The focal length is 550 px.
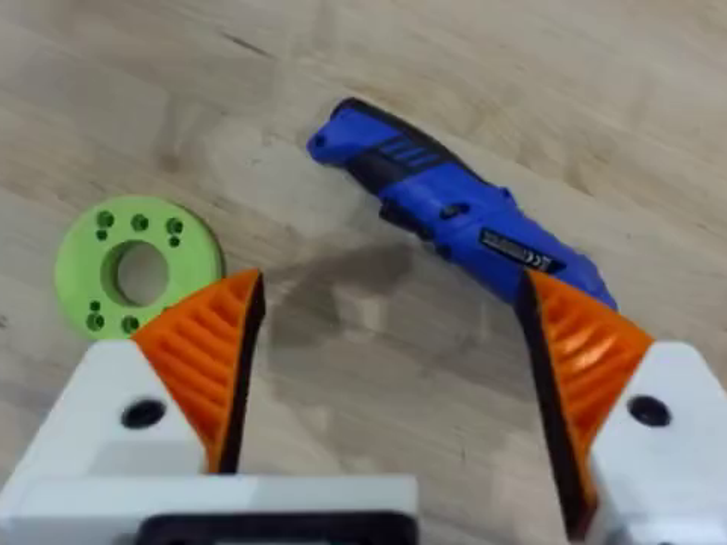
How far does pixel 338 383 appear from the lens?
33.9 cm

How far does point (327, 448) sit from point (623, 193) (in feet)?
0.800

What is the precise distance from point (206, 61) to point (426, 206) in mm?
160

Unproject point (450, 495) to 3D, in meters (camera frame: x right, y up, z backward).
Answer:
(0.054, -0.138, -0.341)

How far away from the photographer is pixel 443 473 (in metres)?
0.341

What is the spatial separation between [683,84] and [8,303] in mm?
435

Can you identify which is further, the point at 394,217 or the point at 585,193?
the point at 585,193

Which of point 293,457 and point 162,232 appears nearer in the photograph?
point 162,232

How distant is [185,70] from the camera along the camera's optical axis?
0.334 metres

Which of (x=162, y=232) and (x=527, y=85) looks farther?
(x=527, y=85)

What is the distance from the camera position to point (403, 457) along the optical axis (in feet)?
1.117

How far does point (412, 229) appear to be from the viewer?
32.2 centimetres

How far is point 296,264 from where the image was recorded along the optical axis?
0.337 metres

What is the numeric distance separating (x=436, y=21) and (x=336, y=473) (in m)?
0.284

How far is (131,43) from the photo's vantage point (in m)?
0.333

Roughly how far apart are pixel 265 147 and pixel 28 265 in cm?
15.5

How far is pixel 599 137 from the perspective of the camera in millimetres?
343

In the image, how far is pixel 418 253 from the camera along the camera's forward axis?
1.115 ft

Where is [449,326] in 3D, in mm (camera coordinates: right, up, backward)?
(53, -33, -341)

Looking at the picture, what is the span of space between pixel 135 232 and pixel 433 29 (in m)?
0.215

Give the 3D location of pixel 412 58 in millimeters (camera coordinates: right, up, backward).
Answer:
(30, 132, -339)
